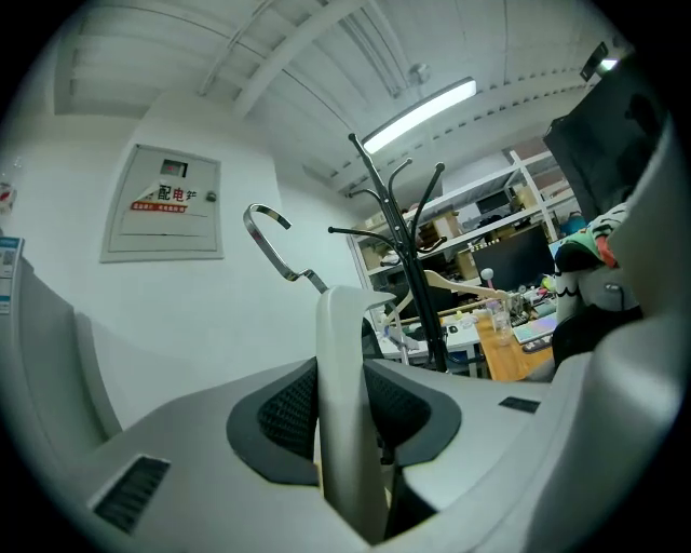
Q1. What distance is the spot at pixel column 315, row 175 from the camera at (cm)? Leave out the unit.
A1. 189.2

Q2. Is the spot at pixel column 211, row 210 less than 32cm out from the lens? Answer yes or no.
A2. no

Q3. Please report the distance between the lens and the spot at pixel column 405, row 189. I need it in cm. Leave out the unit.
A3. 222.6

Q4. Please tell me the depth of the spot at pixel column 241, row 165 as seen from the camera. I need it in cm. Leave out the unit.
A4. 76.8

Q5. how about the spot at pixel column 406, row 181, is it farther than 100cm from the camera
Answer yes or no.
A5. yes

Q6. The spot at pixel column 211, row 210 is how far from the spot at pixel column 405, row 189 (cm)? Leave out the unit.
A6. 246.2

